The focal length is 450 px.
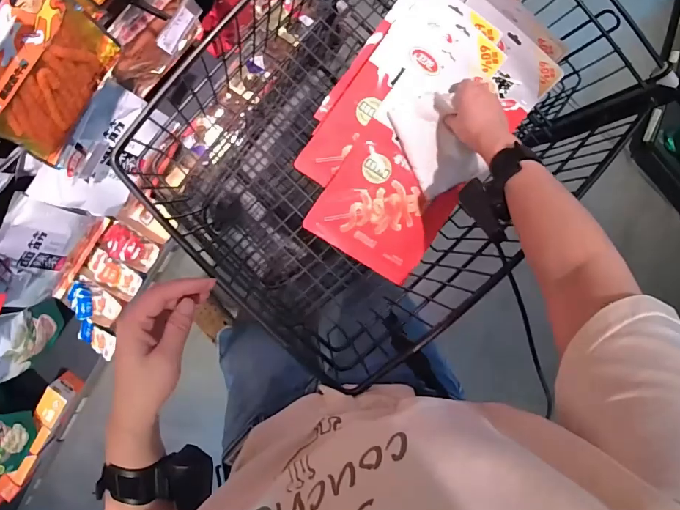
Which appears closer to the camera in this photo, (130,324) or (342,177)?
(130,324)

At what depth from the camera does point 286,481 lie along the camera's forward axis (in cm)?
27.3

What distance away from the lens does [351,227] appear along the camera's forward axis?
1.967 feet

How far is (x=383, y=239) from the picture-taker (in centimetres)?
61.2

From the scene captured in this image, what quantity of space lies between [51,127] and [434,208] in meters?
0.50

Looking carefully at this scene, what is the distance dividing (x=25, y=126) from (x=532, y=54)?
639mm

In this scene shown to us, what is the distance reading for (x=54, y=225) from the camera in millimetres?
675

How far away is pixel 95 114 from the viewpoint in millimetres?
584

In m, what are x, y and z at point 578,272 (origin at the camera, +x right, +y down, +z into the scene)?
(0.179, 0.020, 0.305)

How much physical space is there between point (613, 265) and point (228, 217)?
40.13 inches

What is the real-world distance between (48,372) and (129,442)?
3.382 ft

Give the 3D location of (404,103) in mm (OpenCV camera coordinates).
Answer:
(85, -193, 555)

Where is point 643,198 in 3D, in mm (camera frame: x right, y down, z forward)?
(1189, -164, 1461)

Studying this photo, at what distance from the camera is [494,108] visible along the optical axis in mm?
485

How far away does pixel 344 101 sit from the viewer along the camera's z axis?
22.19 inches

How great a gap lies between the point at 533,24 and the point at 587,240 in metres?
0.35

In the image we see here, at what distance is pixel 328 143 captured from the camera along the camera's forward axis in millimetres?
577

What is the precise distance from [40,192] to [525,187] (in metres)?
0.66

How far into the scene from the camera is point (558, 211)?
0.34 metres
